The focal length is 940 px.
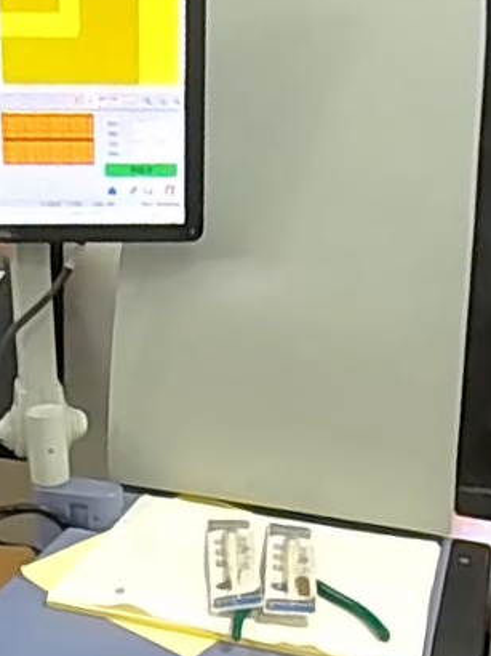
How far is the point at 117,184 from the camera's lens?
0.896 m

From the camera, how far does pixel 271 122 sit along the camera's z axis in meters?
0.988

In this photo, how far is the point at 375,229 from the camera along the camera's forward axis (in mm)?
969

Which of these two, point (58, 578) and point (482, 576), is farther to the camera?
point (482, 576)

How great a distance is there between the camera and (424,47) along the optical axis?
3.117ft

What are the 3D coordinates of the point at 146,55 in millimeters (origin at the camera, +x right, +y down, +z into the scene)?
(-92, -247, 869)

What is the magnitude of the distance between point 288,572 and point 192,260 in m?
0.361

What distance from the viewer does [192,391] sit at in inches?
40.84

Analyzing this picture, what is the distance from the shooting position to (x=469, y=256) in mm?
941

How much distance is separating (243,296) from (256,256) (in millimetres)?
45

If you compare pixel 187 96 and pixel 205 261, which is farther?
pixel 205 261

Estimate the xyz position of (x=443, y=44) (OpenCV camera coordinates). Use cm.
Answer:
(19.2, -27.5, 95.0)

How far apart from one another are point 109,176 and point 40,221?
79 millimetres

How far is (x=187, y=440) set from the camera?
103.8cm

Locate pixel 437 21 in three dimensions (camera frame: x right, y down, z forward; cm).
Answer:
(18.5, -29.7, 95.1)

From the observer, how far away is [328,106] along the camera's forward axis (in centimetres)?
97.3

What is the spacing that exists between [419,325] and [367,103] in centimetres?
22.8

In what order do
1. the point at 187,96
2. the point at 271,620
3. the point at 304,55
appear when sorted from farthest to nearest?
the point at 304,55
the point at 187,96
the point at 271,620

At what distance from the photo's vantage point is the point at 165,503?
101.4cm

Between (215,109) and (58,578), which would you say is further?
(215,109)

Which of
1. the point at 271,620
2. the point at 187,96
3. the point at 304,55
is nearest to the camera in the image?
the point at 271,620

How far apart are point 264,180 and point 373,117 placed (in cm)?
12.5

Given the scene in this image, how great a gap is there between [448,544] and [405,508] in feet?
0.183
